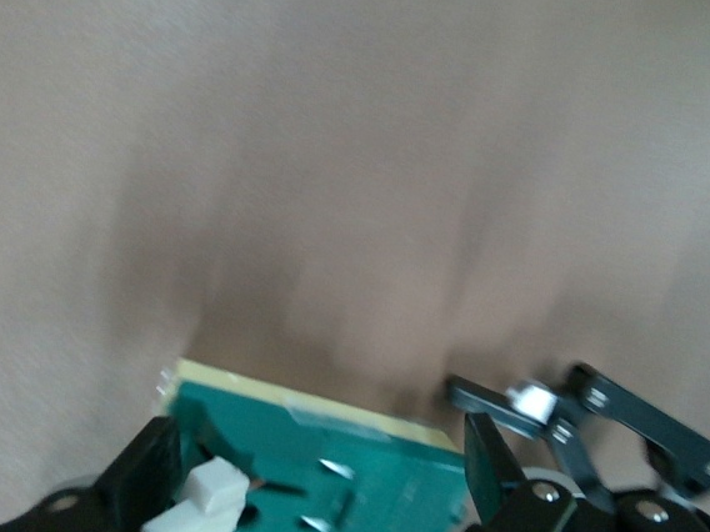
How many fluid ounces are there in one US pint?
There are 16 US fluid ounces in one US pint.
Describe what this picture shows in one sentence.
Black mechanical gripper parts sit at the bottom edge around a green item with a pale yellow border and a white blocky piece, against a plain greyish-beige surface.
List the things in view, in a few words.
Green item with pale yellow edge, white blocky piece, black gripper parts, screws, greyish-beige surface
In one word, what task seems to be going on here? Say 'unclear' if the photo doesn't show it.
Unclear
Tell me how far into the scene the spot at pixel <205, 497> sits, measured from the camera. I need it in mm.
118mm
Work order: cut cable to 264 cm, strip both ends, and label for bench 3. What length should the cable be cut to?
264 cm
